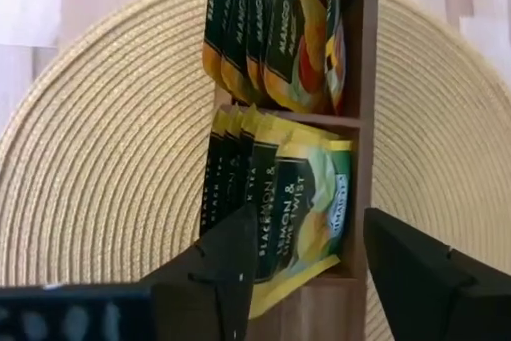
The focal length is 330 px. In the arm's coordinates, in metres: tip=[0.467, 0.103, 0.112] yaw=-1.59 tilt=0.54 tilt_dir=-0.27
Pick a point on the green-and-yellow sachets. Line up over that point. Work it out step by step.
Green-and-yellow sachets: at (288, 206)
Where the gripper would land: (304, 220)
Error right in the picture ≈ -0.007 m
Error up in the picture ≈ 0.005 m
Picture right, in the arm's axes = (cos(yaw), sin(yaw)) = (cos(-1.59), sin(-1.59)) = (-0.019, -1.000)
Picture up, in the arm's axes = (-sin(yaw), cos(yaw)) = (1.000, -0.019)
Move = error right * picture right + error up * picture up = -0.007 * (-0.019, -1.000) + 0.005 * (1.000, -0.019) = (0.005, 0.007) m
Goal = tip + move = (0.467, 0.103) + (0.005, 0.007) = (0.472, 0.110) m
Length of the move = sqrt(0.005^2 + 0.007^2) = 0.009 m
Lined up already (within 0.02 m)? 0.009 < 0.02, so yes
